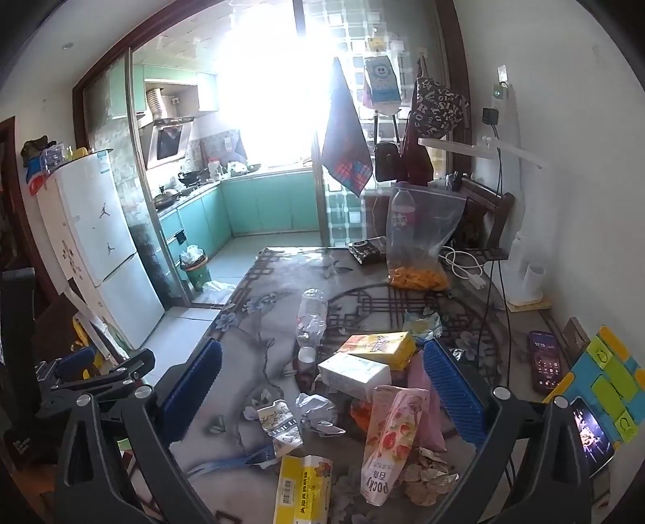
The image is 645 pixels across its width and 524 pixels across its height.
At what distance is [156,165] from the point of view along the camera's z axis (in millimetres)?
2074

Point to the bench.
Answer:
[258, 491]

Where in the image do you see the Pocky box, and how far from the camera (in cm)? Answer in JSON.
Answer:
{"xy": [393, 439], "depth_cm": 23.7}

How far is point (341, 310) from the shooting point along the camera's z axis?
58.3cm

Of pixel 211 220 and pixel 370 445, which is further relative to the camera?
pixel 211 220

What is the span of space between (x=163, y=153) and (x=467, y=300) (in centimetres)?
296.4

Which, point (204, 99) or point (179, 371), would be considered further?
point (204, 99)

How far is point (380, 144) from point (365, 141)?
0.073m

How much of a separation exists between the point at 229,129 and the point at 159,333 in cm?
270.9

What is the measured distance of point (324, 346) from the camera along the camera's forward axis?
490 mm

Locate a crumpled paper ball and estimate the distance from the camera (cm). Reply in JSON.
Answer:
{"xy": [320, 413], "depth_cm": 32.0}

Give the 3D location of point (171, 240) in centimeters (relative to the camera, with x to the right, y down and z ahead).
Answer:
(-137.3, -28.3, 193.9)

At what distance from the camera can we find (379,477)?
0.692 feet

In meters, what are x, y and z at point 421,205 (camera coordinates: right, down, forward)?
(0.248, -0.166, 0.576)

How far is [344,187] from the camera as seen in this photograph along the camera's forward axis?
4.094 ft

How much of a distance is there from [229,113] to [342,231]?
2.699m

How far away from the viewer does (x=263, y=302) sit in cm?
63.3

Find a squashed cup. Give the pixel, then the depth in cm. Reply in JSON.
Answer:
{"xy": [279, 425], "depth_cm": 31.0}

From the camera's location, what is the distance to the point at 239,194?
275.5 centimetres

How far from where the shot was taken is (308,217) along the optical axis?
2.829 m
